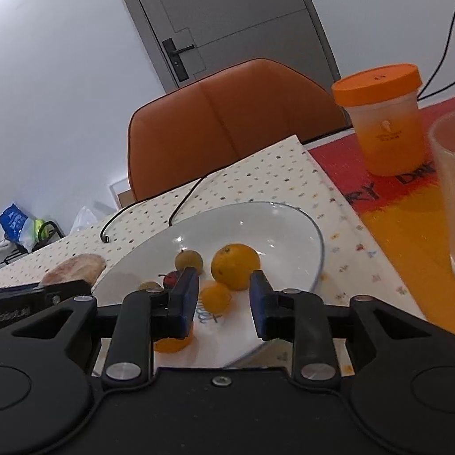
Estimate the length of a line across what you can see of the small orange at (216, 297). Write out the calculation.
Physical size ≈ 2.3 cm
Opposite edges: (206, 311), (225, 286)
Size in the image = √((225 - 206)² + (311 - 286)²) = 31 px
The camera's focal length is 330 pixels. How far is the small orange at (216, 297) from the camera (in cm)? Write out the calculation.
Distance = focal length · physical size / size in the image = 330 · 2.3 / 31 = 24.5 cm
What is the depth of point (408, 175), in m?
0.319
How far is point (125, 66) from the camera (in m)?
1.599
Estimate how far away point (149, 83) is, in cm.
163.8
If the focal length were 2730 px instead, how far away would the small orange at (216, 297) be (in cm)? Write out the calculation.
Distance = focal length · physical size / size in the image = 2730 · 2.3 / 31 = 202.5 cm
